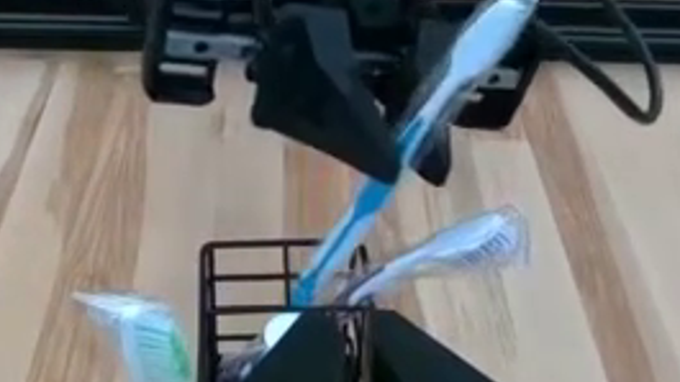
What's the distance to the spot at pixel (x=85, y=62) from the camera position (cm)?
It's roughly 65 cm from the lens.
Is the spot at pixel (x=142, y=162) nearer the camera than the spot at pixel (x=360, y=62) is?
No
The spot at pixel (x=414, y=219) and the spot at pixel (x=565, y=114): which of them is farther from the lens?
The spot at pixel (x=565, y=114) is further.
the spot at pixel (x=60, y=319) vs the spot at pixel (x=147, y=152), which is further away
My answer is the spot at pixel (x=147, y=152).
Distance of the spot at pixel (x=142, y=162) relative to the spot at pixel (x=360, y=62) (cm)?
It's about 25 cm.
